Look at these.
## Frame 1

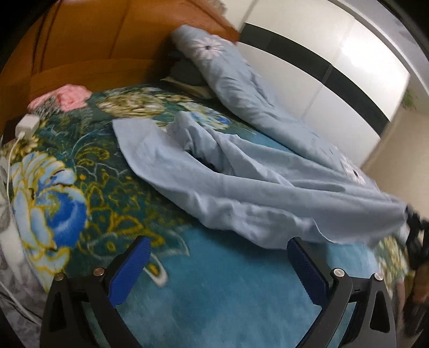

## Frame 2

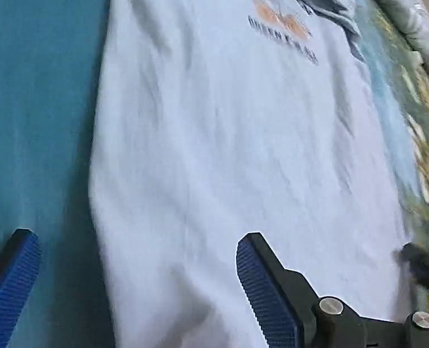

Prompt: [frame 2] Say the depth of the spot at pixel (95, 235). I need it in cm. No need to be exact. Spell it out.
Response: twelve centimetres

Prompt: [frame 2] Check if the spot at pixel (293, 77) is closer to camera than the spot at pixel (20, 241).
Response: no

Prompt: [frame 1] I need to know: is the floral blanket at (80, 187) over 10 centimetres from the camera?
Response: yes

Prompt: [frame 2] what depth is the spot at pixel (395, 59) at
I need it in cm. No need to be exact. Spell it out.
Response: fifty-eight centimetres

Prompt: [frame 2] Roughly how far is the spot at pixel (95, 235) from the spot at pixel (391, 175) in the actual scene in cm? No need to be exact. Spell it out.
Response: thirty-five centimetres

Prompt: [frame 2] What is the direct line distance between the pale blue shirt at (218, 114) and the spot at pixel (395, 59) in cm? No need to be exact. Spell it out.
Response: fifty-six centimetres

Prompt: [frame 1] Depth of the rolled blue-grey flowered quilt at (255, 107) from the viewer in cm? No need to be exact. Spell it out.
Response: fifty-eight centimetres

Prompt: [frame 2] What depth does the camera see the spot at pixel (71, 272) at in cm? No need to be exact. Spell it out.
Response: eleven centimetres

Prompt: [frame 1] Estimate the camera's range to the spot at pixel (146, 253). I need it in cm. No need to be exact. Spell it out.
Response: ten centimetres

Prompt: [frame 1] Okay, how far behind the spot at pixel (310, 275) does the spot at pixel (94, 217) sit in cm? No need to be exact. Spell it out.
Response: seven centimetres

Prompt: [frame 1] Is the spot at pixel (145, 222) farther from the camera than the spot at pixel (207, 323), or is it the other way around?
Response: the spot at pixel (145, 222)

